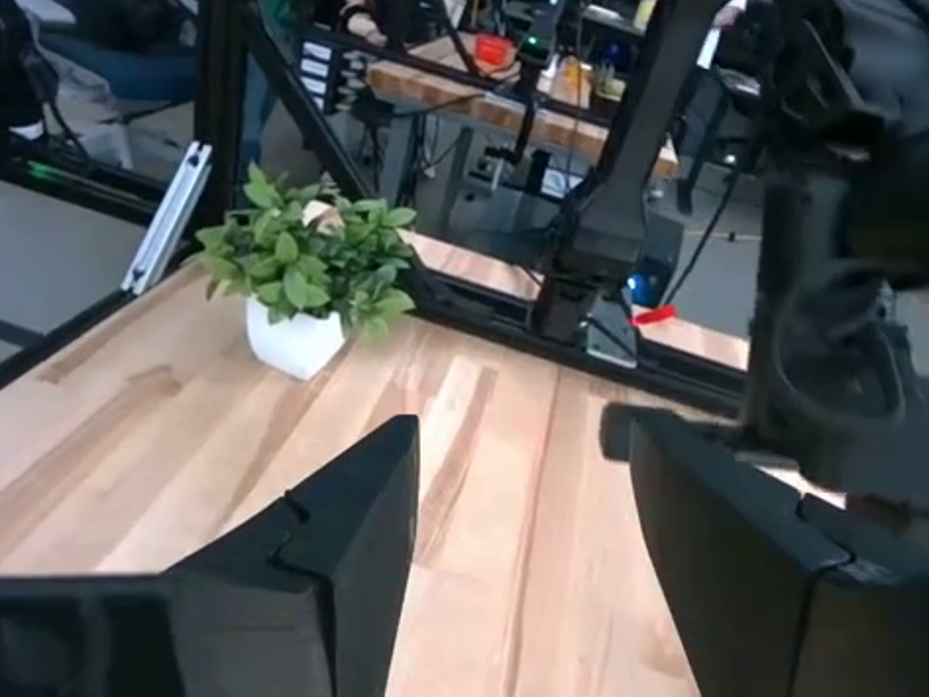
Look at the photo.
(1) Quick check: fingertips to the small green plant, along the approach axis, how far?
A. 95 mm
B. 176 mm
C. 324 mm
D. 51 mm
Solution: C
(2) Left of the end effector or right of it, where's the small green plant?
A. left
B. right
Solution: A
